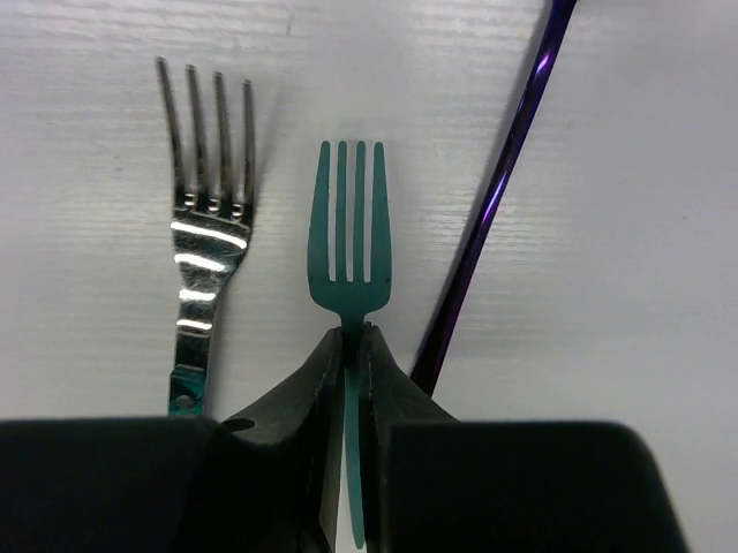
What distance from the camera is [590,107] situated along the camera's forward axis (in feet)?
0.422

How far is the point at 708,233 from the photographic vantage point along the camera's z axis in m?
0.147

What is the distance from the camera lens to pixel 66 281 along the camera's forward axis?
14.6 cm

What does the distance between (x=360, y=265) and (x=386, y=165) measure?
3.0 cm

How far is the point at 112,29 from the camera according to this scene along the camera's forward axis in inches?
4.54

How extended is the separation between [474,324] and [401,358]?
0.029 m

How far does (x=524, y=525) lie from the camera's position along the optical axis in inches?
1.15

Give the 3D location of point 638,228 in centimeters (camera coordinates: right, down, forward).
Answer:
(8.6, -1.7, 14.5)

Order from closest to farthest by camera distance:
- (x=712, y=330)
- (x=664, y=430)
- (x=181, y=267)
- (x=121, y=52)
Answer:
(x=121, y=52) → (x=181, y=267) → (x=712, y=330) → (x=664, y=430)

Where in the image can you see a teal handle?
(354, 438)

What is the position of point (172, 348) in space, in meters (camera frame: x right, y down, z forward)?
(-0.070, 0.024, 0.159)

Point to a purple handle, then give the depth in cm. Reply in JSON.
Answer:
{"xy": [496, 196], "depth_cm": 13.7}

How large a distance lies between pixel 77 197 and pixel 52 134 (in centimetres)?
1.8

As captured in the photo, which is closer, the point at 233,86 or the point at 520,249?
the point at 233,86

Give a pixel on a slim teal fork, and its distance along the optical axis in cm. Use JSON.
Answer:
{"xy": [349, 296], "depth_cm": 13.8}

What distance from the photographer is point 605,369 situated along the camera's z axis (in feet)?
0.558

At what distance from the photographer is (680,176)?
138mm

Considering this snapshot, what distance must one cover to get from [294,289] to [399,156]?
0.180 ft

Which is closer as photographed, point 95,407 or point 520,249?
point 520,249

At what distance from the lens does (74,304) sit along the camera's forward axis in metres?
0.150
